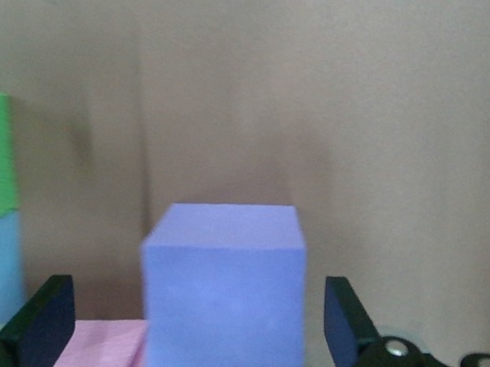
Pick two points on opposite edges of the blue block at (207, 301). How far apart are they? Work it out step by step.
Actual size ≈ 5.5 cm
Edges: (144, 301), (303, 301)
Size in the image = 303 - 144 = 159 px
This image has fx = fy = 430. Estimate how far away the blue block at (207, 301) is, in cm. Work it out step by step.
Distance = focal length × actual size / size in the image = 430 × 5.5 / 159 = 14.9 cm
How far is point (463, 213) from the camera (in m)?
0.20
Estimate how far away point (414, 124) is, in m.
0.20
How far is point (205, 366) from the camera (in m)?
0.15
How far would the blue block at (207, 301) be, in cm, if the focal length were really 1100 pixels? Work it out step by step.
Distance = focal length × actual size / size in the image = 1100 × 5.5 / 159 = 38.1 cm
